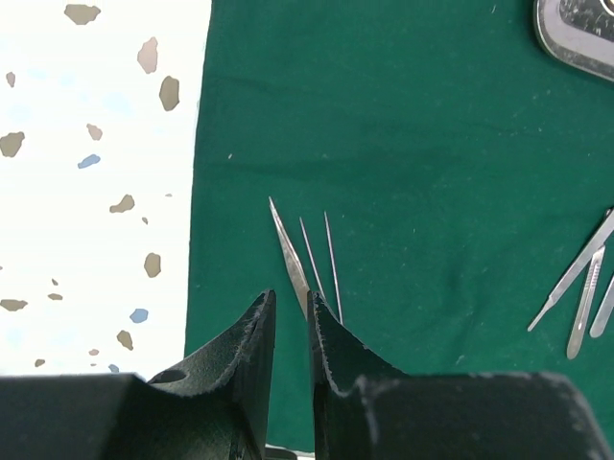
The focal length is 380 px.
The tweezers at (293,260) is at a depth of 27 cm.
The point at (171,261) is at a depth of 27 cm.
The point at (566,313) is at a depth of 30 cm.
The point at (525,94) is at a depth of 24 cm.
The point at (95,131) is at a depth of 23 cm.
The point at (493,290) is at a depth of 29 cm.
